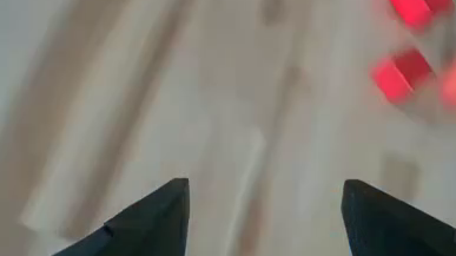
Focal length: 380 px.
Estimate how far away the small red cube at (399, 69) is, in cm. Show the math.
Real size ≈ 3.0 cm
Endpoints: (390, 57), (414, 89)
Size in the image = √((414 - 390)² + (89 - 57)²) = 40 px
Distance from the camera = focal length × real size / size in the image = 380 × 3.0 / 40 = 28.5 cm
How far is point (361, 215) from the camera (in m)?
0.094
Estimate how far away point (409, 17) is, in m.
0.335
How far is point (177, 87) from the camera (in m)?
0.285
